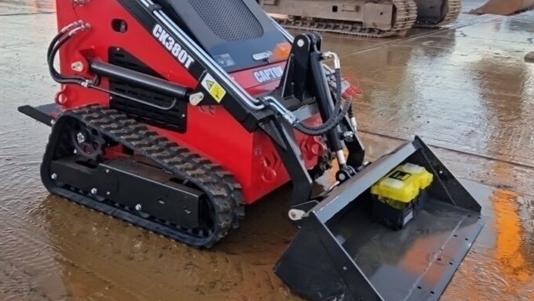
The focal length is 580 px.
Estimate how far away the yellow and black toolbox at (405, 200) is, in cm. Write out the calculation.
Endpoints: (414, 163), (384, 225)
Real span ≈ 33.2 cm
Span in pixels = √((414 - 384)² + (225 - 163)²) = 69 px
Depth = focal length · real span / span in pixels = 580 · 33.2 / 69 = 279.1 cm
